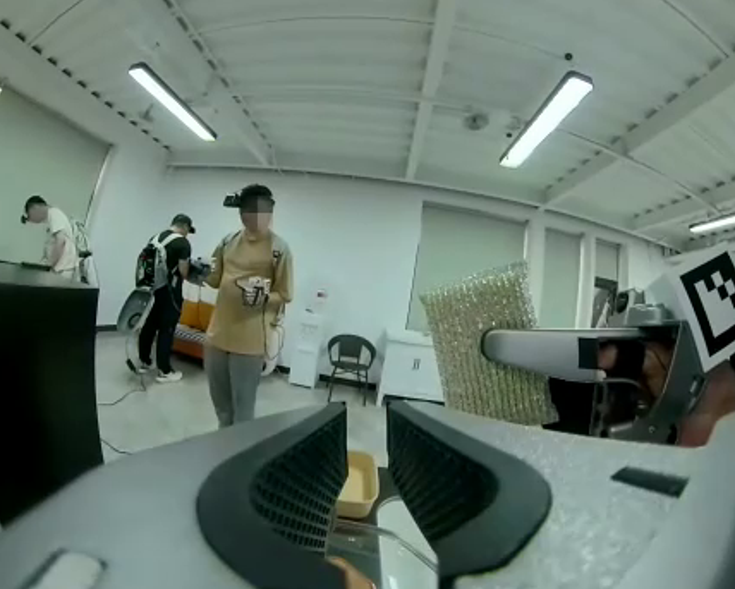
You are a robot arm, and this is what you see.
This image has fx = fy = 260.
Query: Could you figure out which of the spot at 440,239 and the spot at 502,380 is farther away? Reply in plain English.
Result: The spot at 440,239.
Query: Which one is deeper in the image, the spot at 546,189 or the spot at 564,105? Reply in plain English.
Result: That would be the spot at 546,189.
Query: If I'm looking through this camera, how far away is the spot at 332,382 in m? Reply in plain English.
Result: 3.0 m.
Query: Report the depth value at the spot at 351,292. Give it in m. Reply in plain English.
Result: Maybe 3.4 m.
